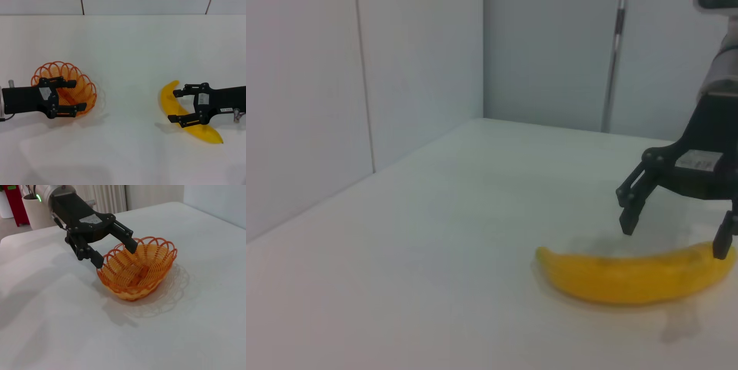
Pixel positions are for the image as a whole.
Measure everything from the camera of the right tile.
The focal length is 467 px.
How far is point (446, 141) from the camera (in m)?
0.799
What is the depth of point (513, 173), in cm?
66.0
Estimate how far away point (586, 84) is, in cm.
89.6
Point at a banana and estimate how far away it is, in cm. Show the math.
Pixel: (616, 279)
Endpoints: (546, 277), (728, 271)
Size in pixels = sqrt((728 - 546)^2 + (277 - 271)^2) = 182 px
Physical size ≈ 16.5 cm
Depth = focal length * physical size / size in pixels = 467 * 16.5 / 182 = 42.3 cm
